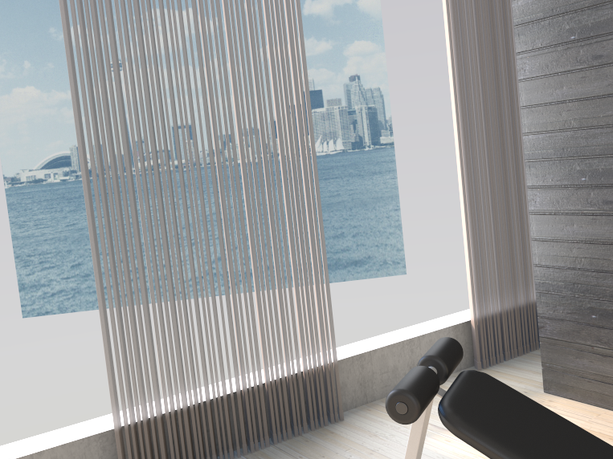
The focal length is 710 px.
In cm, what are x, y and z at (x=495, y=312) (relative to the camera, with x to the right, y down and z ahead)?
(105, 46, 405)

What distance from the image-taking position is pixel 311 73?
32.1 m

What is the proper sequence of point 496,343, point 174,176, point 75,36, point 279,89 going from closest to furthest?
point 75,36
point 174,176
point 279,89
point 496,343

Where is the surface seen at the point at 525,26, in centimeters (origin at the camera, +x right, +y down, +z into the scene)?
(101, -94, 330)

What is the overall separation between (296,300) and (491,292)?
1.27 m

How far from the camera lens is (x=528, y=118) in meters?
3.37

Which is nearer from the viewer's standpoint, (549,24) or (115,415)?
(115,415)

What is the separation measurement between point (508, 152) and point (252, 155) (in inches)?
65.4

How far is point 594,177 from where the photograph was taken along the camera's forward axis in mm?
3140

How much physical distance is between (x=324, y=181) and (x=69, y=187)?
37.9 feet

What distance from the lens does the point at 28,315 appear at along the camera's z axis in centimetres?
3223

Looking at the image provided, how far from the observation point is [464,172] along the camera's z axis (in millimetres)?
3885

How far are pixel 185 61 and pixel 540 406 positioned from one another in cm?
192

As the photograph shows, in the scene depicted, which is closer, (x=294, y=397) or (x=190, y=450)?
(x=190, y=450)

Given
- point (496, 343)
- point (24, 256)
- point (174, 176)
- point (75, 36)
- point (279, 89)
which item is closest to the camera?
point (75, 36)

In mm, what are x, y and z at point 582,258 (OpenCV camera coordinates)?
(1237, 130, 3252)

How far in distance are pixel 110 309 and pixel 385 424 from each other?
1.40 metres

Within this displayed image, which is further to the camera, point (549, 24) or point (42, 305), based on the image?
point (42, 305)

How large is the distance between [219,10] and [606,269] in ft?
6.60

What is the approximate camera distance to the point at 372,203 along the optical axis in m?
32.9

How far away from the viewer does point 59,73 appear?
31257mm

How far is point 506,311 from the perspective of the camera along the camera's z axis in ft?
13.4

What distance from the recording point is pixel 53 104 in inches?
1234
